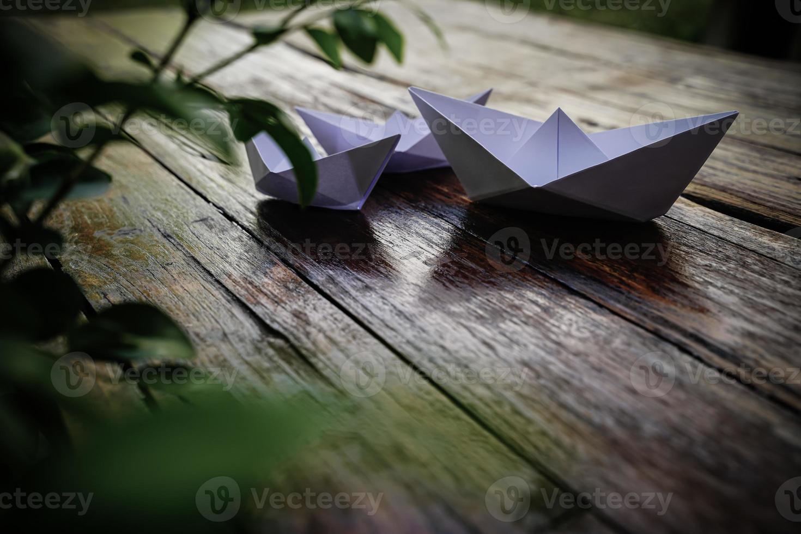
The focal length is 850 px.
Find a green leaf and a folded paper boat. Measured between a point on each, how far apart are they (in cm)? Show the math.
Green leaf: pixel (131, 334), depth ~ 35.5 cm
Folded paper boat: pixel (570, 159), depth ~ 59.5 cm
Gap in the image plane ~ 25.3 cm
Depth gap = 59.5 - 35.5 = 24.0 cm
Straight-line distance = sqrt(gap in the image plane**2 + depth gap**2) = sqrt(25.3**2 + 24.0**2) = 34.9 cm
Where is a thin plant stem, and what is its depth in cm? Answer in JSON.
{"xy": [119, 127], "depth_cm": 34.7}
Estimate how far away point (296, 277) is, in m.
0.53
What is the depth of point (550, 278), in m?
0.53
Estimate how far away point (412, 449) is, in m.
0.40
